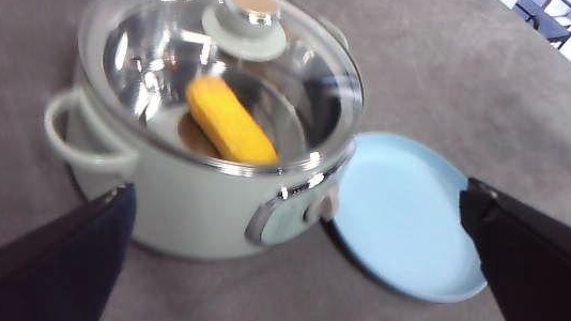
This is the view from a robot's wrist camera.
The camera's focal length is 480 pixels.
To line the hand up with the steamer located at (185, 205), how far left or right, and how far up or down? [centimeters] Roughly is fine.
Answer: It needs 8 centimeters to the left and 12 centimeters down.
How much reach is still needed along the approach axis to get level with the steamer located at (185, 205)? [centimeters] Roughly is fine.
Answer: About 18 centimeters, forward only.
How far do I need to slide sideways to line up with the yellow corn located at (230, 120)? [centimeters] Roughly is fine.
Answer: Just about 6 centimeters to the left.
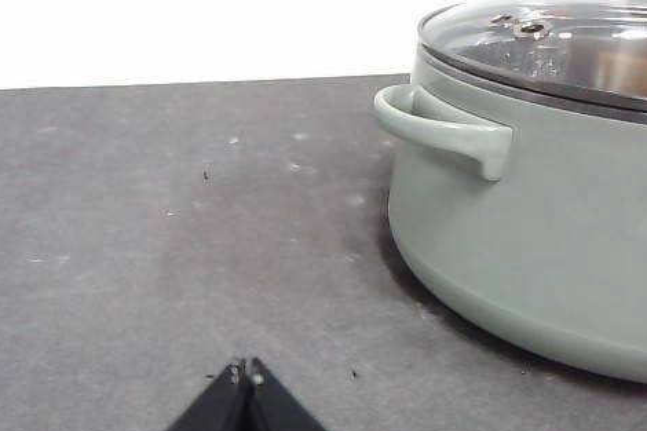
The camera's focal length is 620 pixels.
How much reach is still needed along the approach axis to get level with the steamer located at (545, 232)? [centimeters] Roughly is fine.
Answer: About 14 centimeters, forward only.
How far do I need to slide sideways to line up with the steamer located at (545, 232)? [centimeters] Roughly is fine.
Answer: Just about 13 centimeters to the right.
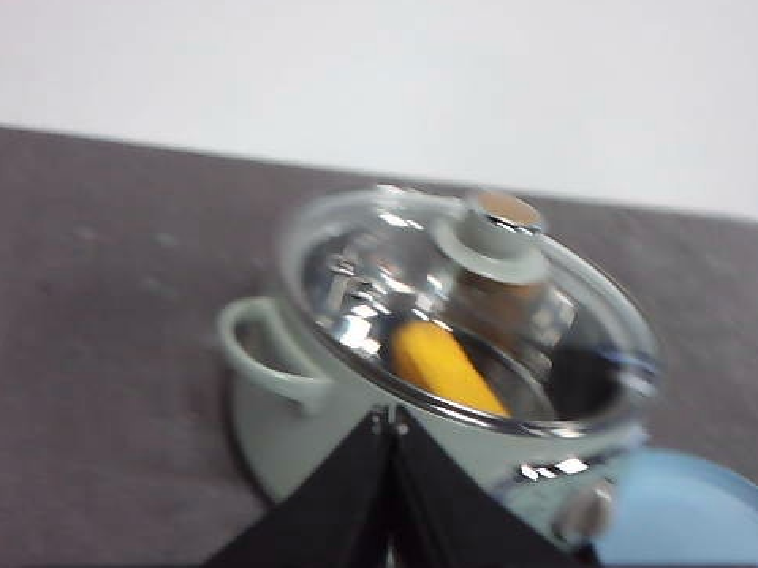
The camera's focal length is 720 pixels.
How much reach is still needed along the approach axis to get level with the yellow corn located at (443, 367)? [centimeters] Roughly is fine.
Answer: About 29 centimeters, forward only.
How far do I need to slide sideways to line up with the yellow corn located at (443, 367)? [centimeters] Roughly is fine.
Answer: Just about 4 centimeters to the right.
